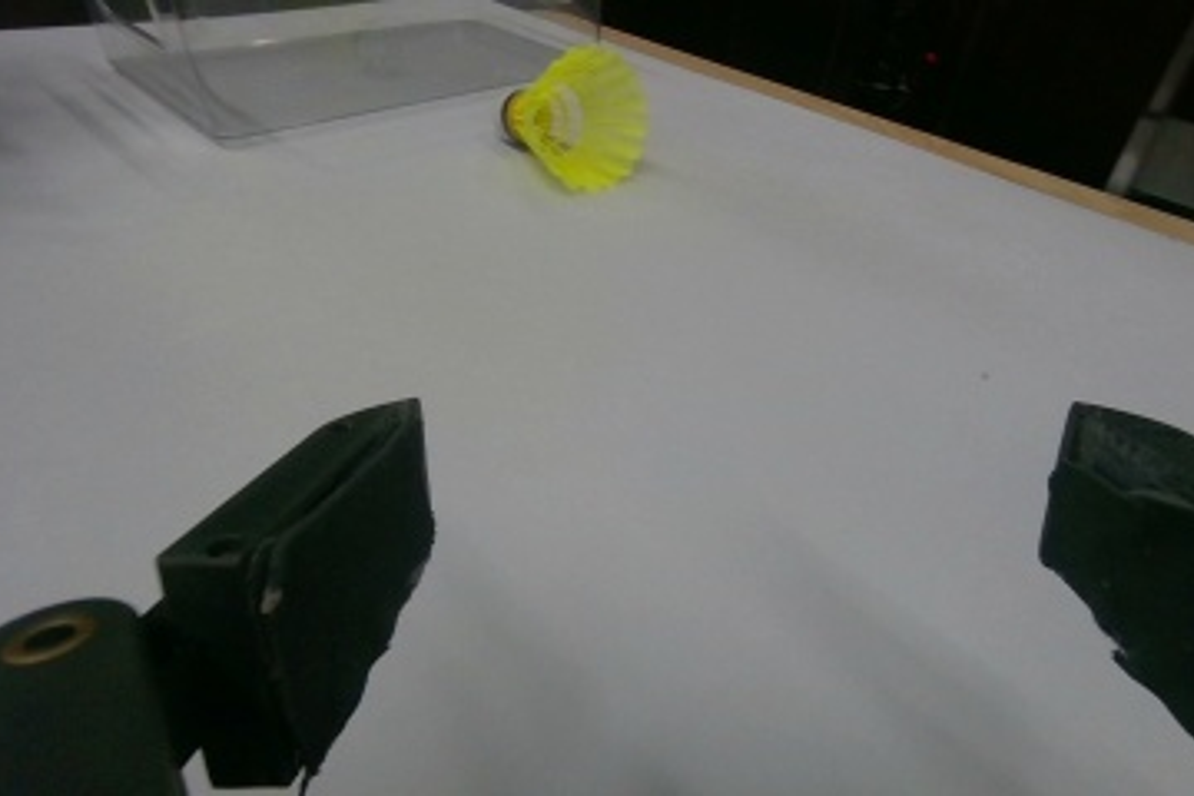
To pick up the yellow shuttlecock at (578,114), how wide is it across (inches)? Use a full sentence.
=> The span of the yellow shuttlecock at (578,114) from edge to edge is 2.3 inches.
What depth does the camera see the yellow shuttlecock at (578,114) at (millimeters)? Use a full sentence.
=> The distance between the lens and the yellow shuttlecock at (578,114) is 343 millimeters.
